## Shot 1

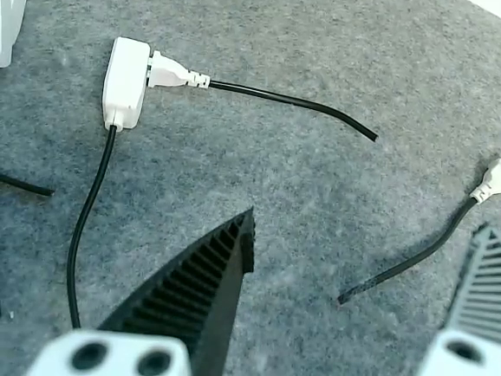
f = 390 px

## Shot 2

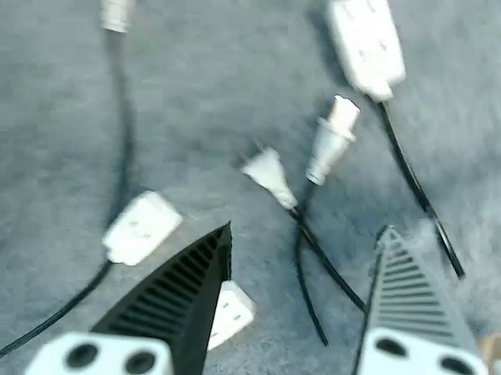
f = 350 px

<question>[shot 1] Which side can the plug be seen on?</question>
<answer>left</answer>
